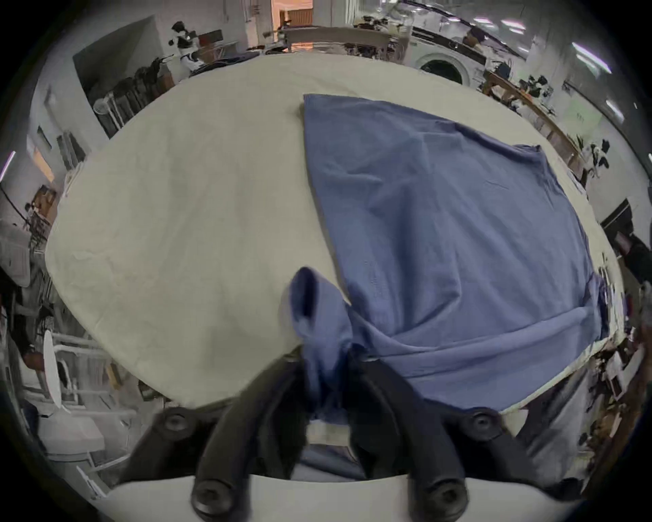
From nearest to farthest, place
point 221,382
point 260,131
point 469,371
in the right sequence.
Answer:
point 221,382, point 469,371, point 260,131

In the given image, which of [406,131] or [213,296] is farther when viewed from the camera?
[406,131]

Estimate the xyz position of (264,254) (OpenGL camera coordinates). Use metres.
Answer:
(-0.046, 0.005, -0.138)

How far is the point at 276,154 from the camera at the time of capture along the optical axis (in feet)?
0.547

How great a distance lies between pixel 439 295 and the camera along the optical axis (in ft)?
0.506

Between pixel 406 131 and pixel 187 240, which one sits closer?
pixel 187 240

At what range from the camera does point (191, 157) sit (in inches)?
6.52

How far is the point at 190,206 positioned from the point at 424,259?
209mm

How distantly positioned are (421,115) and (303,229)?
270 millimetres

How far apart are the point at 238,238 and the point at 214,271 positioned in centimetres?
3.3

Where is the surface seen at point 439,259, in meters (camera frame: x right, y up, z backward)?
(0.098, 0.002, -0.150)

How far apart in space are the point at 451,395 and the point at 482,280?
12.5 centimetres

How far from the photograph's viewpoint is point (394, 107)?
219 millimetres

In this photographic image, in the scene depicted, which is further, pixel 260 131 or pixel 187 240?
pixel 260 131

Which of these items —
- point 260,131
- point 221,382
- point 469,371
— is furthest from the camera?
point 260,131

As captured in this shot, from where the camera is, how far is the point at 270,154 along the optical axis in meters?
0.167

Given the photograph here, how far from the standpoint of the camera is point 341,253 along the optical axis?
14.6cm

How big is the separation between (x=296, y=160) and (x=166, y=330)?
0.193 m

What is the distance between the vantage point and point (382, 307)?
0.148m

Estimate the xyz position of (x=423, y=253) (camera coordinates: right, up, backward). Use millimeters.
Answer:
(82, 7, -150)

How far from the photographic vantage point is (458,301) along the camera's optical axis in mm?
155

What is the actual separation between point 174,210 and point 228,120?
16.0 cm

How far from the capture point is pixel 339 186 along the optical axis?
16.2 cm
